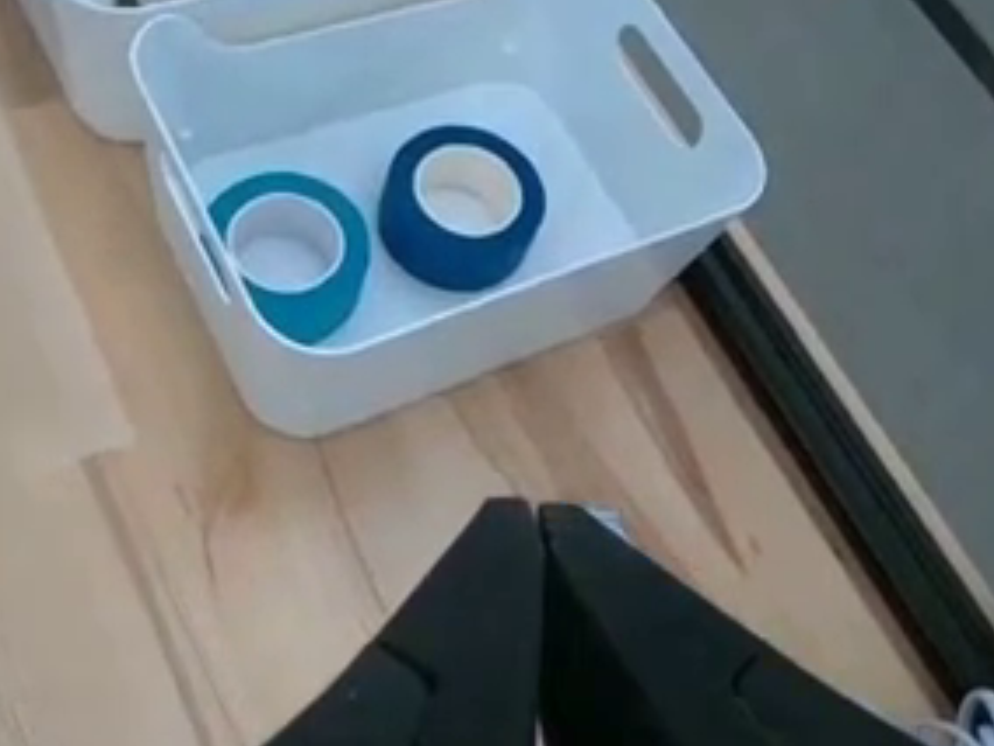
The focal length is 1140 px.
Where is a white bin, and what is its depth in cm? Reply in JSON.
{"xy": [547, 61], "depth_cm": 47.9}
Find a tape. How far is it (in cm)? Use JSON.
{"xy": [463, 194], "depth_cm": 44.1}
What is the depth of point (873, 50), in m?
1.841
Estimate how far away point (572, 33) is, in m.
0.463
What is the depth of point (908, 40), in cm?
187.3
